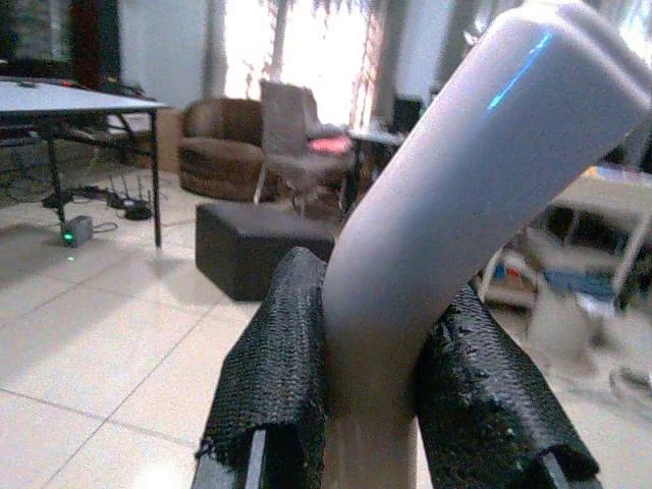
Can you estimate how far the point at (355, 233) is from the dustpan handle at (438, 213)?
1.6 cm
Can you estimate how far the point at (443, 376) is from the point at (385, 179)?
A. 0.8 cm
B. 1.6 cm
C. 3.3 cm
C.
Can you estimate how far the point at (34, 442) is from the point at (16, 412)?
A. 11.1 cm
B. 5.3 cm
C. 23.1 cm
A.
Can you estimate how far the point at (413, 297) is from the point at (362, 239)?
1.3 cm
